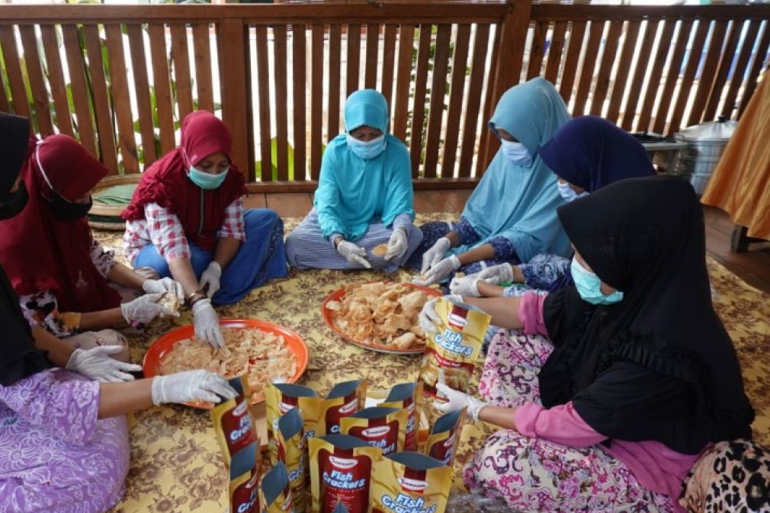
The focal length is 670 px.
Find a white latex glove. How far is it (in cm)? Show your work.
Location: (190, 388)
Endpoints: (151, 388), (232, 388)
Span in the image = 232 - 151 = 81 px
True span: about 17.9 cm
Distance = focal length * true span / span in the image = 670 * 17.9 / 81 = 148.1 cm
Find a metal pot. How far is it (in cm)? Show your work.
Location: (703, 150)
Endpoints: (688, 178), (723, 116)
Span in the image = sqrt((723 - 688)^2 + (178 - 116)^2) = 71 px
True span: about 36.8 cm
Distance = focal length * true span / span in the image = 670 * 36.8 / 71 = 347.3 cm
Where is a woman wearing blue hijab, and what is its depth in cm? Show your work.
Location: (577, 178)
Endpoints: (495, 296), (619, 127)
Span in the image = sqrt((619 - 495)^2 + (296 - 127)^2) = 210 px
True span: about 59.9 cm
Distance = focal length * true span / span in the image = 670 * 59.9 / 210 = 191.1 cm
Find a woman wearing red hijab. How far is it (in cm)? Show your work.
Location: (69, 258)
Endpoints: (33, 142), (110, 379)
Span in the image = sqrt((110 - 33)^2 + (379 - 142)^2) = 249 px
True span: about 68.5 cm
Distance = focal length * true span / span in the image = 670 * 68.5 / 249 = 184.3 cm
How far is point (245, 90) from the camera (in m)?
3.356
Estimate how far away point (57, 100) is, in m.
3.254
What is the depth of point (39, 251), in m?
1.790
